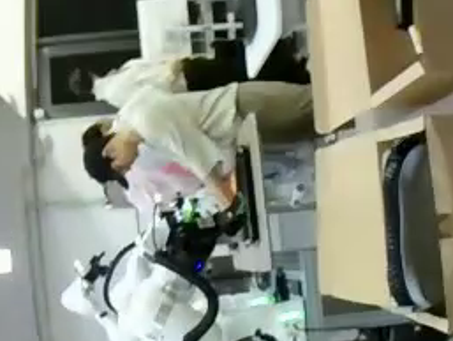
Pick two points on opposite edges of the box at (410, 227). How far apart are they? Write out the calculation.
Actual span ~ 23.8 cm
Edge pixels: (401, 124), (419, 322)
Apparent span = sqrt((419 - 401)**2 + (322 - 124)**2) = 199 px
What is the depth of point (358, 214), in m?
0.924
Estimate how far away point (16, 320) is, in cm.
458.5
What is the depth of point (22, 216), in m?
5.277
